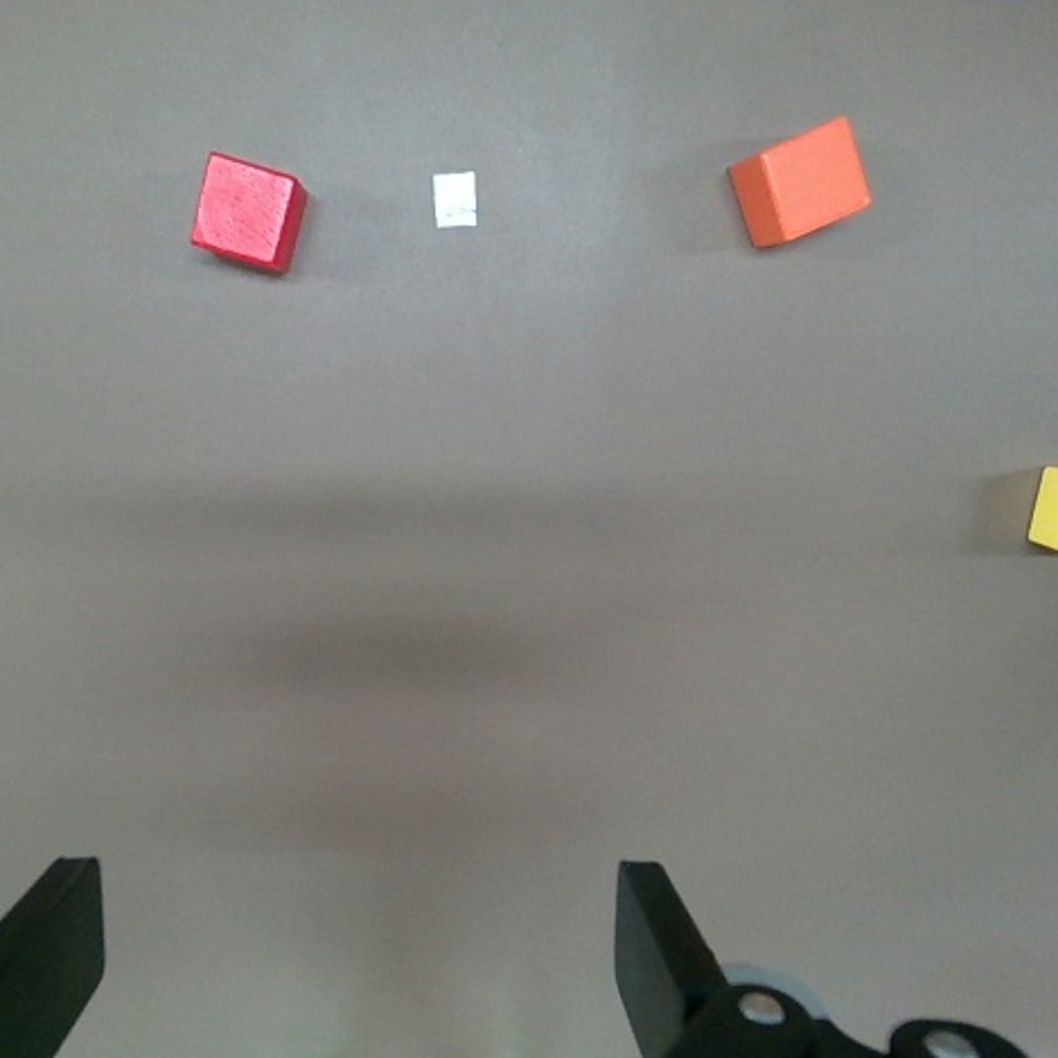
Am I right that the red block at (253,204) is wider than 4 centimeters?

yes

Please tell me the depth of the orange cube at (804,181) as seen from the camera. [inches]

Depth: 18.7 inches.

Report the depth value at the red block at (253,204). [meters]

Depth: 0.478 meters.

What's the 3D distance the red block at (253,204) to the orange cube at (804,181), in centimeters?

Looks like 30.2 centimeters.

